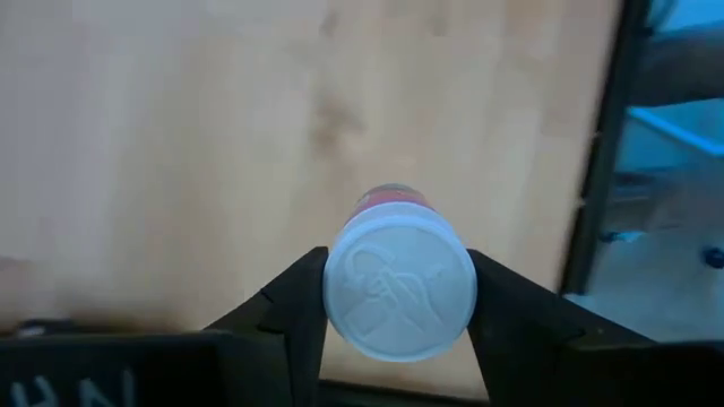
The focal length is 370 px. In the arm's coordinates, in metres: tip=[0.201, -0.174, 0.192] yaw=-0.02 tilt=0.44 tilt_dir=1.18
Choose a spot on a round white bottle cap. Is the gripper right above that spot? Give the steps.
Round white bottle cap: at (401, 282)
Where the gripper would land: (398, 270)
Error right in the picture ≈ -0.005 m
Error up in the picture ≈ -0.001 m
Picture right, in the arm's axes = (cos(yaw), sin(yaw)) = (cos(-0.02), sin(-0.02)) = (1.000, -0.020)
Picture up, in the arm's axes = (-sin(yaw), cos(yaw)) = (0.020, 1.000)
Move = error right · picture right + error up · picture up = -0.005 · (1.000, -0.020) + (-0.001) · (0.020, 1.000) = (-0.005, -0.001) m
Target = tip + move = (0.201, -0.174) + (-0.005, -0.001) = (0.196, -0.175) m
Length of the move = √((-0.005)² + (-0.001)²) = 0.005 m
Lined up (within 0.02 m)? 0.005 < 0.02, so yes
